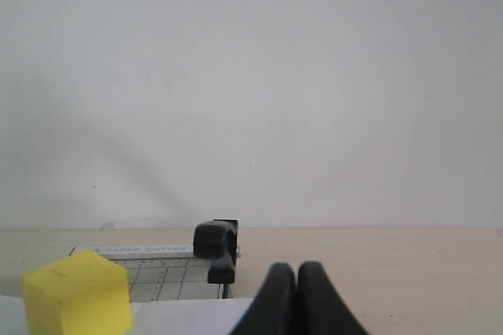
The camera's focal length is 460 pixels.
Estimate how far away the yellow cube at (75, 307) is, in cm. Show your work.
Physical span ≈ 9.0 cm
Edges: (27, 325), (127, 288)
Span in the image = sqrt((127 - 27)^2 + (325 - 288)^2) = 107 px
Depth = focal length * physical span / span in the image = 460 * 9.0 / 107 = 38.7 cm
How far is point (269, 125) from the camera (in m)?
0.654
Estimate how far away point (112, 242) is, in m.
0.665
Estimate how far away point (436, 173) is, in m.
0.690
